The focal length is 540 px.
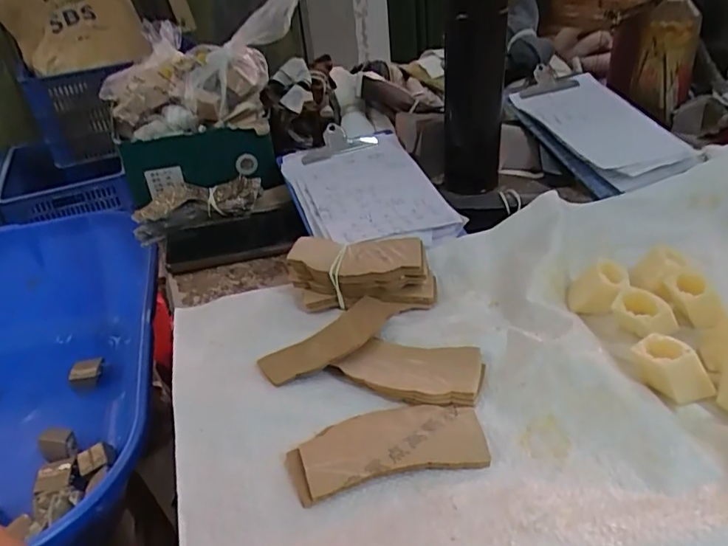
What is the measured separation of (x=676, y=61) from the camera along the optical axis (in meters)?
0.738

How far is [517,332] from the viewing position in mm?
403

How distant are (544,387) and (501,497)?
8.9 cm

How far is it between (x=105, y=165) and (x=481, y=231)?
1575 mm

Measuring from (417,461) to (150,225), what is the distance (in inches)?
15.80

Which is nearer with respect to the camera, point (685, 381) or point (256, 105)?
point (685, 381)

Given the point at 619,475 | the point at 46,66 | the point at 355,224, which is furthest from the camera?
the point at 46,66

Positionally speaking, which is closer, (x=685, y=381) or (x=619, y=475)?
(x=619, y=475)

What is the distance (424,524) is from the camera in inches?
11.31

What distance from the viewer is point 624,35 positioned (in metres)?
0.767

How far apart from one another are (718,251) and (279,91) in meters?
0.487

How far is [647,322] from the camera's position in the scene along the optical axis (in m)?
0.396

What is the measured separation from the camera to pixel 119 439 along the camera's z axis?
0.682m

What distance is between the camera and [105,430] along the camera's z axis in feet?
2.294

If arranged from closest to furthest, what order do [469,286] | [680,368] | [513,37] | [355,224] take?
[680,368], [469,286], [355,224], [513,37]

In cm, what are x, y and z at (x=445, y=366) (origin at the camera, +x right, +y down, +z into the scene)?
(5.8, 6.6, 38.4)

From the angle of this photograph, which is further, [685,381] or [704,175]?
[704,175]

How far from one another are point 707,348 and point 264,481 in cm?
32.8

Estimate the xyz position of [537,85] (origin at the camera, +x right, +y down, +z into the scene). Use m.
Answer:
(0.244, -0.265, 0.765)

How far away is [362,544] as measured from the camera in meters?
0.286

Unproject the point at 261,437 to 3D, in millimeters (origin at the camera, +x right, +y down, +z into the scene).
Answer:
(-67, 107, 353)

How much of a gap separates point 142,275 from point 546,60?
0.695 metres

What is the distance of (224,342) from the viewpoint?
438 mm
